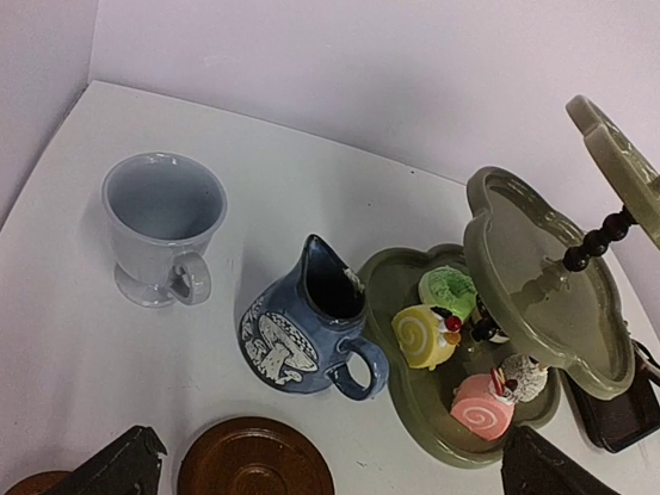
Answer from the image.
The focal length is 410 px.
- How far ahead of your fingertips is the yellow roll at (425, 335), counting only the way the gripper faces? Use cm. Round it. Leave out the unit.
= 22
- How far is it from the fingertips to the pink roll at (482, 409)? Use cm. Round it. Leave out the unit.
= 29
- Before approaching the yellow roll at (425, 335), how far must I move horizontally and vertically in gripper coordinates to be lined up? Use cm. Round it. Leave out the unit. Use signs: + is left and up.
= [-8, -14]
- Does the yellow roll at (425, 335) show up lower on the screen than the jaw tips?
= no
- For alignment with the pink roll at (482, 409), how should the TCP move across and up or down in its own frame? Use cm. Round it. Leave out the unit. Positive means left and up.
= [-13, -18]
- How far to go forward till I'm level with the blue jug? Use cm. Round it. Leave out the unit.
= 16
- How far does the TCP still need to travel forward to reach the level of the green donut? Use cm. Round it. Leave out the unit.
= 29
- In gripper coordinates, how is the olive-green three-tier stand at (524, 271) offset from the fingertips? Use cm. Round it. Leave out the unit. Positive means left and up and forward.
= [-16, -6, 21]
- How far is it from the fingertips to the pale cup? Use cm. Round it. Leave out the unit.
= 26
